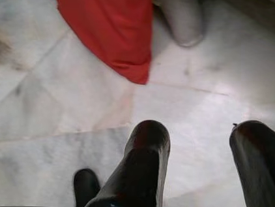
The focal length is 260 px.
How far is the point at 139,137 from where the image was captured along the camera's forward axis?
8.7cm

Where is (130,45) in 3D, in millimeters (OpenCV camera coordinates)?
(-15, -131, 604)

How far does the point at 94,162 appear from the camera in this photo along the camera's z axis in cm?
69.9

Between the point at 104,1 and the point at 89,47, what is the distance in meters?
0.246

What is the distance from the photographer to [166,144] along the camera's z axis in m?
0.099

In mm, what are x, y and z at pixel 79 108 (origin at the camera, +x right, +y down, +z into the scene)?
(-159, 13, 747)

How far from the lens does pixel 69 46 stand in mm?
807

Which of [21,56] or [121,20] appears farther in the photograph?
[21,56]

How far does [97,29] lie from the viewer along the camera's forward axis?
1.943 ft

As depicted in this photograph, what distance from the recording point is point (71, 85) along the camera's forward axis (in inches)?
30.39

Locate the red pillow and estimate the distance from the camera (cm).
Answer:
[102, 8], 52.9 cm

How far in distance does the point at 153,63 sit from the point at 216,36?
18.1 cm

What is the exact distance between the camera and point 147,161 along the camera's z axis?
71 millimetres

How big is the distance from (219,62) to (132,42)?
0.236m

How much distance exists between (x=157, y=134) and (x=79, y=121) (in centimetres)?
66.7

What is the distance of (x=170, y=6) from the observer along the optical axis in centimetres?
62.6

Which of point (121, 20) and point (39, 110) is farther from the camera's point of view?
point (39, 110)

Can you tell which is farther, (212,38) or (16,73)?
(16,73)
